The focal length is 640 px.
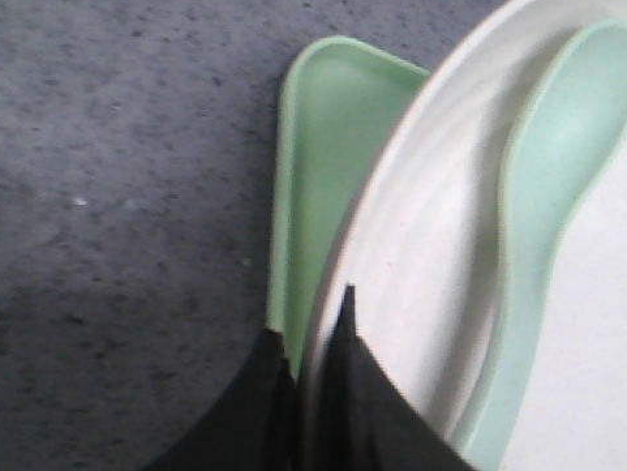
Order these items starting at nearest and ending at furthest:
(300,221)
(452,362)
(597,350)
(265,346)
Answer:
(265,346)
(452,362)
(597,350)
(300,221)

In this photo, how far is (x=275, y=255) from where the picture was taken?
22.3 cm

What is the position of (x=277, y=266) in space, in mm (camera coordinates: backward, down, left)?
(-222, 11, 13)

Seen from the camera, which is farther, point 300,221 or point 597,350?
point 300,221

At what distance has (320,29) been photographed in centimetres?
27.2

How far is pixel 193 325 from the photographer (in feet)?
0.685

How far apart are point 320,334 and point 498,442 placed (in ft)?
0.262

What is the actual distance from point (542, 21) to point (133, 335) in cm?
14.4

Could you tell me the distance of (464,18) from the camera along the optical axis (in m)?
0.339

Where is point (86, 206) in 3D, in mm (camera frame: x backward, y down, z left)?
(-197, -9, 69)

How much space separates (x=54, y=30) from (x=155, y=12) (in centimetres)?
3.8

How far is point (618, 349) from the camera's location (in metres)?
0.191

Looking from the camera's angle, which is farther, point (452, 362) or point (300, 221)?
point (300, 221)

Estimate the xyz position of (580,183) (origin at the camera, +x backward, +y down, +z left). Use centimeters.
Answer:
(-17.9, -1.5, -7.5)

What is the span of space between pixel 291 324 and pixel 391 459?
15.3 cm

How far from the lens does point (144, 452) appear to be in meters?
0.190

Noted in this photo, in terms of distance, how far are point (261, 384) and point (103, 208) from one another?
12.3 centimetres

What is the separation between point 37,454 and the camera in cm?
17.4

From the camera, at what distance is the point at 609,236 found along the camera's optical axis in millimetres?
190

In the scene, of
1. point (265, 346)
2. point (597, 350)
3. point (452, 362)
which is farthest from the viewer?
point (597, 350)

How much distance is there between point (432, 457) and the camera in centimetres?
7.6

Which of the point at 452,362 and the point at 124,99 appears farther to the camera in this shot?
the point at 124,99
